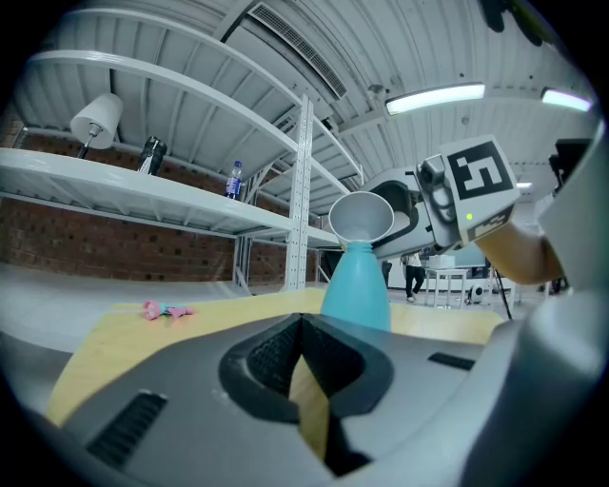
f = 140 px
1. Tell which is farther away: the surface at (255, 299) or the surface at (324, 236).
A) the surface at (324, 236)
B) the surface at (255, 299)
A
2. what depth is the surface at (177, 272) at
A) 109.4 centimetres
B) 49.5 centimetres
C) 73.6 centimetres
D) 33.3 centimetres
C
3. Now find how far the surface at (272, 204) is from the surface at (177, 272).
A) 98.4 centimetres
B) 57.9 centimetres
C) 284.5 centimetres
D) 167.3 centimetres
A
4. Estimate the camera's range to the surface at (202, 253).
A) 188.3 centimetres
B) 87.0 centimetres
B
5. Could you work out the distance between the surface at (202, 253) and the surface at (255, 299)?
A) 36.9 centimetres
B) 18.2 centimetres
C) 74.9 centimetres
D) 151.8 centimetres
C
